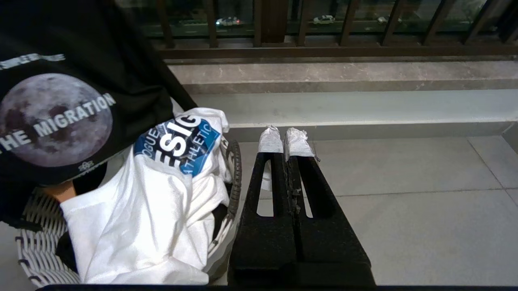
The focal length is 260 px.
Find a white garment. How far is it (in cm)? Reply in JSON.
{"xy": [141, 220], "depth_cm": 36.6}
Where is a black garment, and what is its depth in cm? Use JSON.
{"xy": [89, 83], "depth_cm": 40.2}
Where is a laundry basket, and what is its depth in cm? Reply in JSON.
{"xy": [47, 272], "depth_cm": 42.2}
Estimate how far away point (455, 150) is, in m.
0.961
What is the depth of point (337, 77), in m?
0.786
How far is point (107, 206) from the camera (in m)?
0.423
